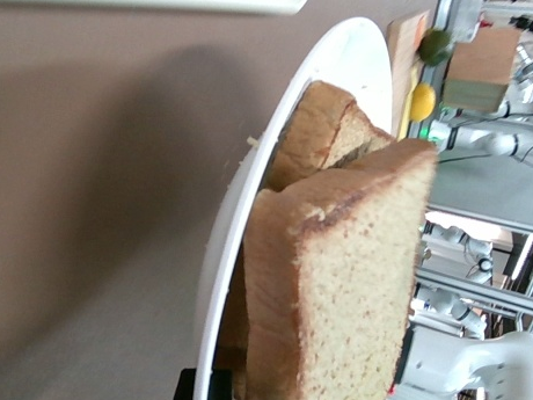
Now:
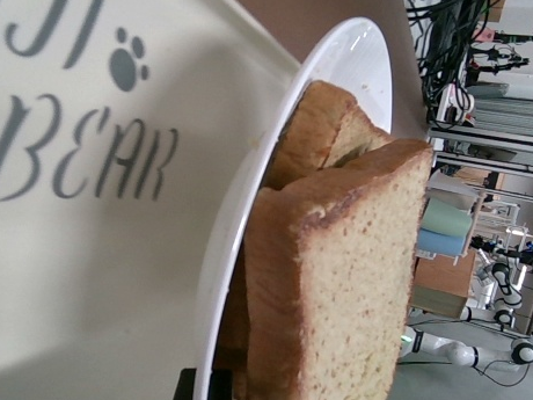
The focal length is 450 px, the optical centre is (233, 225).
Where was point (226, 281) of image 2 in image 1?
moved
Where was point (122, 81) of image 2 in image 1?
out of view
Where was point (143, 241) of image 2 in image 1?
out of view
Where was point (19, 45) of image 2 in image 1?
out of view
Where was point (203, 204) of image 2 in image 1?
out of view
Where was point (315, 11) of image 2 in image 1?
out of view
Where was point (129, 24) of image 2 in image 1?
out of view
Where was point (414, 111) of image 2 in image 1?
out of view
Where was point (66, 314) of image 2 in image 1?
out of view
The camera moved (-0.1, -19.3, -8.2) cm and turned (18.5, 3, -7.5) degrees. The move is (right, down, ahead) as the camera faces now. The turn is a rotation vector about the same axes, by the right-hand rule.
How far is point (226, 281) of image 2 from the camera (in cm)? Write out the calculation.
Match in image 1: it moved, so can't triangulate
Depth ~ 12.1 cm
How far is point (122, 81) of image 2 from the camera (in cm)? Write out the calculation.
Match in image 1: out of view, so can't triangulate
Depth ~ 15.0 cm
